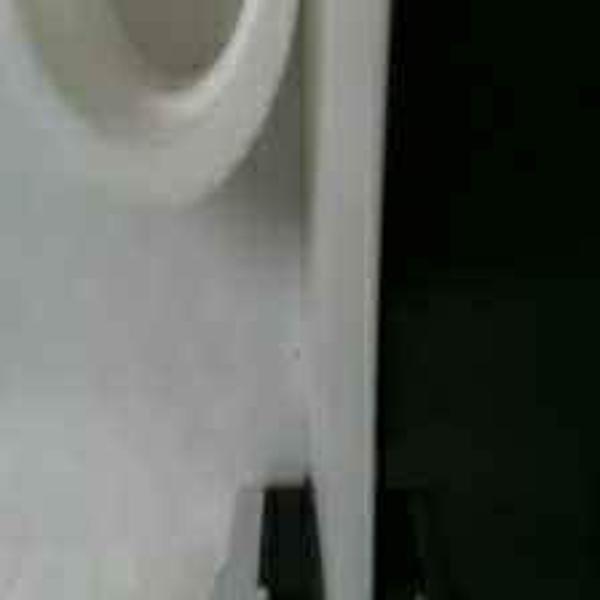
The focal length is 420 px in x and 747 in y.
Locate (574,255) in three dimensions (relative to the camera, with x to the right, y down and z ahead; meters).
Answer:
(0.056, -0.005, 0.088)

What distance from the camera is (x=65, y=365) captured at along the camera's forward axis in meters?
0.07

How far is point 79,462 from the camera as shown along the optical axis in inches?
2.72

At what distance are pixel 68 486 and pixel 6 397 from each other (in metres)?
0.01

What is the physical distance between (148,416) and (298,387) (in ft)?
0.08

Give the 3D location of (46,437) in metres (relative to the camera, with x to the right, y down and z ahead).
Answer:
(-0.041, 0.013, 0.068)

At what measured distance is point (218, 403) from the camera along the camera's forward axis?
69 mm

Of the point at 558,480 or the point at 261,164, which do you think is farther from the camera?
the point at 558,480

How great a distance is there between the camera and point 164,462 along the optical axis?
70 mm

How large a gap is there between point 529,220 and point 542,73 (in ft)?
0.05

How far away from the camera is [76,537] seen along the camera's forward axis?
0.234 ft

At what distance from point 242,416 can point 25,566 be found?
40mm

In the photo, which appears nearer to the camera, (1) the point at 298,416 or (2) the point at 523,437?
(1) the point at 298,416

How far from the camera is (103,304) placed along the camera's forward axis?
6.5 centimetres

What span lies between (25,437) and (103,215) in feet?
0.08

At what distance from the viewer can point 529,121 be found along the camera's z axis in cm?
8.0

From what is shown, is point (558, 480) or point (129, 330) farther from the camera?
point (558, 480)

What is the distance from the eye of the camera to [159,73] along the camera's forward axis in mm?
59

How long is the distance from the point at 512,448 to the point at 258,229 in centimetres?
6.8

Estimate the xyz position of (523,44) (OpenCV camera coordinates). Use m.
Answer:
(0.039, -0.025, 0.076)

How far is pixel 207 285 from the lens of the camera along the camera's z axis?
0.215 feet
